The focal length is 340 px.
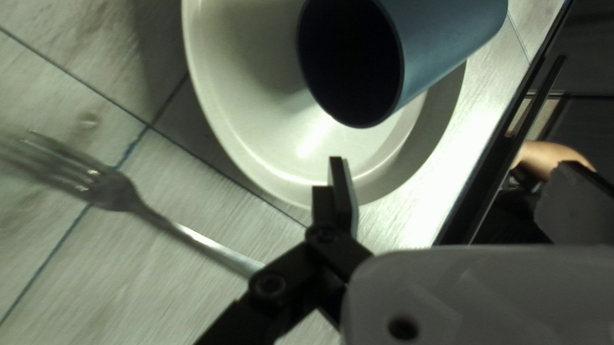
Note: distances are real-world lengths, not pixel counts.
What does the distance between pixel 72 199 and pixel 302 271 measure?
17.1 centimetres

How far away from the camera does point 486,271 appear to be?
75 millimetres

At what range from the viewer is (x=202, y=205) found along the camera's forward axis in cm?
24.4

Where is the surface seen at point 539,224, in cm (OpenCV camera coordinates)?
(10.2, 2.3, 15.0)

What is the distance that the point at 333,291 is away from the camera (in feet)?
0.366

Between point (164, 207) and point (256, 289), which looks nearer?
point (256, 289)

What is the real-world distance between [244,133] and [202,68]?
0.052 m

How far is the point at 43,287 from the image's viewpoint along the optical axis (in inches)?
8.01

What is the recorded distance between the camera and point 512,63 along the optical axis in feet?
1.334

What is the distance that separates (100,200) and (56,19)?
0.103 m

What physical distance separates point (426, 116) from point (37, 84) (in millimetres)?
299

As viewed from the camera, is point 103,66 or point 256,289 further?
point 103,66

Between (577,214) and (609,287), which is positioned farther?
(577,214)

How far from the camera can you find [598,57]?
1.155 meters

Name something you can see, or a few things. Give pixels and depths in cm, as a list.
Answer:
- fork [114, 192]: 21.4 cm

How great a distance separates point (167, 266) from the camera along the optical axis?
0.240 meters

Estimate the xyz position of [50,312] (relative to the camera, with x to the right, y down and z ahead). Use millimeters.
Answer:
(-154, 85, 208)

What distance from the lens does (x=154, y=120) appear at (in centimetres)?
21.8
